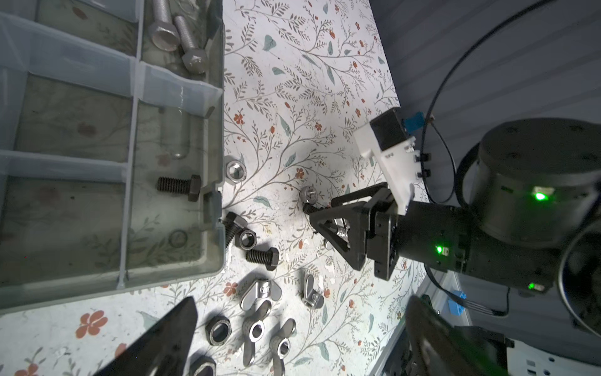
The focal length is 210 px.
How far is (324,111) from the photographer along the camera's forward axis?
365mm

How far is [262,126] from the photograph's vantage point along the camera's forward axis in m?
0.280

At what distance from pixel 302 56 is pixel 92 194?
1.067 feet

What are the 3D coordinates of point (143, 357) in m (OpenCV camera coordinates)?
(-0.048, 0.048, 0.064)

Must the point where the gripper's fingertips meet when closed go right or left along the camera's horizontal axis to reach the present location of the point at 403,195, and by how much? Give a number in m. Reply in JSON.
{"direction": "right", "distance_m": 0.100}

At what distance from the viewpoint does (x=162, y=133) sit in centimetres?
20.6

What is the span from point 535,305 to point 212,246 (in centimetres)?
76.7

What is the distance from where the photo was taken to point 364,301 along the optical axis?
1.149 feet

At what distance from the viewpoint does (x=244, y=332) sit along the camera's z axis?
21.9 centimetres

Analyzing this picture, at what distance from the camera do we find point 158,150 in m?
0.202

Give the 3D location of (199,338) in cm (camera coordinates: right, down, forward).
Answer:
(-9.6, 13.2, 19.8)

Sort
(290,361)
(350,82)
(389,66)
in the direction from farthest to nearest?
(389,66)
(350,82)
(290,361)

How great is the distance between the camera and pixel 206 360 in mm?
191

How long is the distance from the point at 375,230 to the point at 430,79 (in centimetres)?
52.0

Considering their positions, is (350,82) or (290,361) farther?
(350,82)

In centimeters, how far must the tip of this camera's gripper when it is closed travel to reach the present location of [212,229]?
12.2

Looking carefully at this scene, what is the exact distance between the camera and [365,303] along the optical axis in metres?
0.352

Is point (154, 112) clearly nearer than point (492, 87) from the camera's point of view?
Yes

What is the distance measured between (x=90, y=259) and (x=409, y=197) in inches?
11.10

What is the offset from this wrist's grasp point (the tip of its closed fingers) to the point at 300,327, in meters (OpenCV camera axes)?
(0.000, 0.114, 0.173)

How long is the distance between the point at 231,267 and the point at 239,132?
0.480 feet

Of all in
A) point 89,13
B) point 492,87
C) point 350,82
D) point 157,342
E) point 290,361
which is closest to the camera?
point 157,342

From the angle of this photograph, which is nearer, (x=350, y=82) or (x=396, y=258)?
(x=396, y=258)

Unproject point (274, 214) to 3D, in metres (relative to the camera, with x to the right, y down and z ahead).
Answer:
(-0.033, 0.032, 0.271)

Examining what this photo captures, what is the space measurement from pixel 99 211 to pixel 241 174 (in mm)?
123

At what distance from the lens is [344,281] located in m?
0.330

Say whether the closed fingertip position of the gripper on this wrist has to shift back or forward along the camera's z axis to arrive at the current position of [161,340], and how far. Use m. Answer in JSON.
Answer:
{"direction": "back", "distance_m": 0.023}
